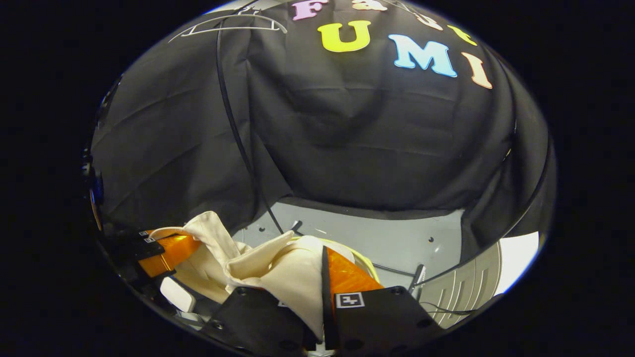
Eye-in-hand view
Q1. Checking: how far is pixel (259, 147) from my camera right now? Use centimetres.
A1. From the lens, pixel (259, 147) is about 86 centimetres away.

Q2. Is pixel (233, 220) at less than 40 centimetres from the camera? Return a boolean.
A2. false

Q3. how far is pixel (229, 140) from pixel (259, 147) in real life
Use centimetres.
A3. The actual distance between pixel (259, 147) and pixel (229, 140) is close to 19 centimetres.

Q4. closer to camera: pixel (229, 140) or pixel (266, 197)?
A4. Of pixel (229, 140) and pixel (266, 197), nearest the camera position is pixel (229, 140).

Q5. Compute the depth of pixel (333, 152) in camera coordinates. Use centimetres.
A5. By my estimate, pixel (333, 152) is 82 centimetres from the camera.

